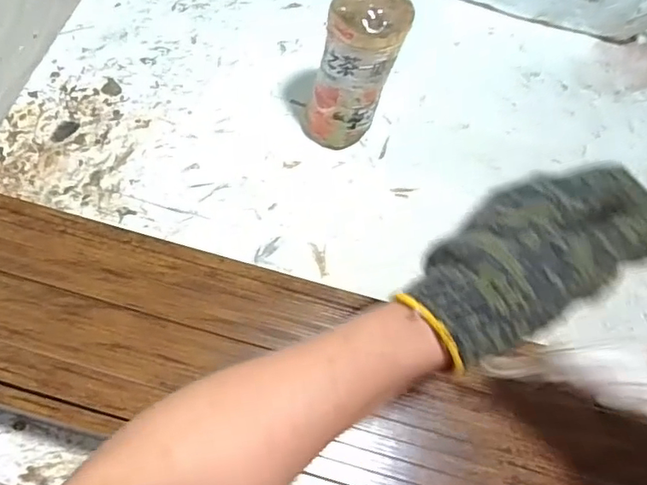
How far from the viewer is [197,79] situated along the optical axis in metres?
0.61

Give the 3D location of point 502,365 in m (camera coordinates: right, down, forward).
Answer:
(0.112, 0.079, 0.361)

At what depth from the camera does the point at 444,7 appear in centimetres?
73.5

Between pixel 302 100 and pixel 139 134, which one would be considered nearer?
pixel 139 134

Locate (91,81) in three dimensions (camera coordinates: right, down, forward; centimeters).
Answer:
(-26.7, -18.6, 58.4)

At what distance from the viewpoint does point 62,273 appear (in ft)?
1.27

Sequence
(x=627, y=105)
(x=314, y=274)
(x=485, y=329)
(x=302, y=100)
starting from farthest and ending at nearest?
(x=627, y=105), (x=302, y=100), (x=314, y=274), (x=485, y=329)

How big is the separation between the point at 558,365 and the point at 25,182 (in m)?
0.49

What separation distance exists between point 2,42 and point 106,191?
254mm

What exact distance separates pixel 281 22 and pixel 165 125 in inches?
8.50

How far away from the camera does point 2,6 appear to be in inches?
24.27

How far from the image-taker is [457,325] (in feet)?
0.88

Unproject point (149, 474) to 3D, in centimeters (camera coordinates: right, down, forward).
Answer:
(-8.0, 10.7, 23.4)

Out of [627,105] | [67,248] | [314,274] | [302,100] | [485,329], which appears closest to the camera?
[485,329]

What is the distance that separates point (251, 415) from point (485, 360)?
180mm

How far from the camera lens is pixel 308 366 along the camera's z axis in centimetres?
26.3

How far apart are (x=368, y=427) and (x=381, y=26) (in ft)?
1.05

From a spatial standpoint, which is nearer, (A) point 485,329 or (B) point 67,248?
(A) point 485,329

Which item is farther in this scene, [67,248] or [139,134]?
[139,134]

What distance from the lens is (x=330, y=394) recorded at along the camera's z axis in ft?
0.87

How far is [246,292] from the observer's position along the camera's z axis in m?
0.41

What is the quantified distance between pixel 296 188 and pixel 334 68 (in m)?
0.13

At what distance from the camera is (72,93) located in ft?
1.88
